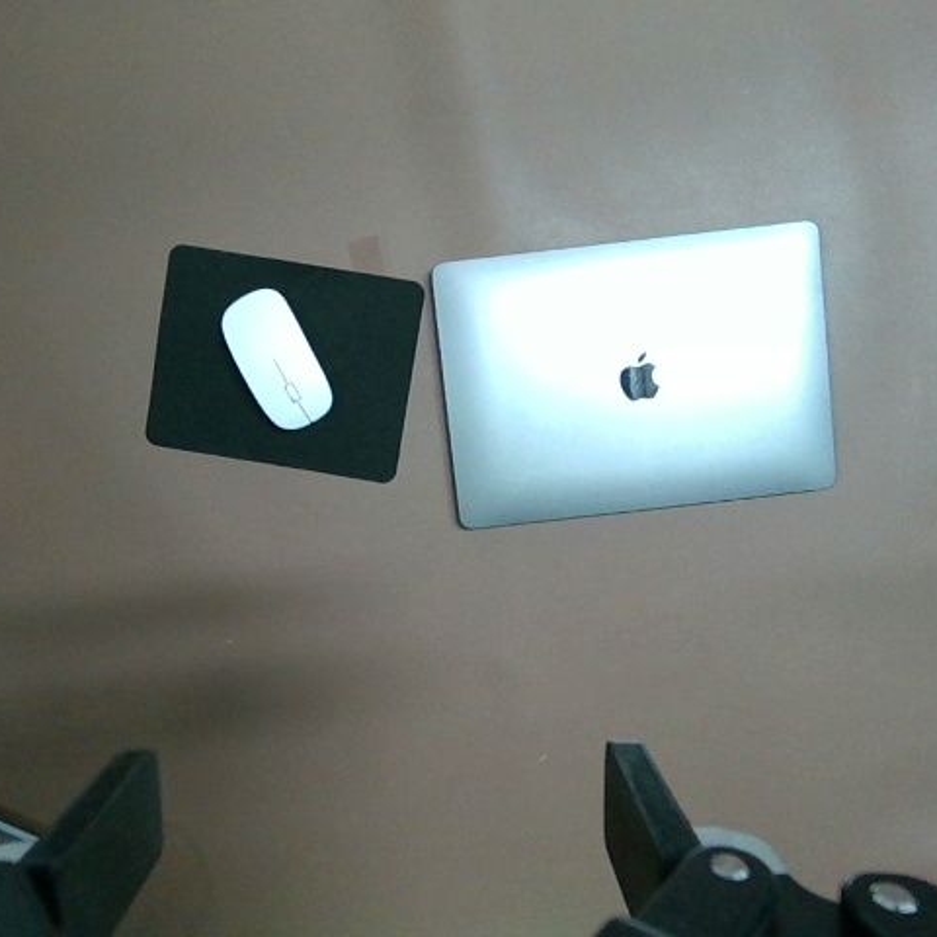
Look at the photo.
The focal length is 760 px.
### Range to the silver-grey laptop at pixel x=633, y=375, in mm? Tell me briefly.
The silver-grey laptop at pixel x=633, y=375 sits 596 millimetres from the camera.

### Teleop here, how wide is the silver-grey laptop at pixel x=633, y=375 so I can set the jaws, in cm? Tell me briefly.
Edge to edge, the silver-grey laptop at pixel x=633, y=375 spans 21 centimetres.

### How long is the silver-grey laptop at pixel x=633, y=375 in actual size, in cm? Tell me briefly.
The object referred to as the silver-grey laptop at pixel x=633, y=375 is roughly 30 centimetres long.

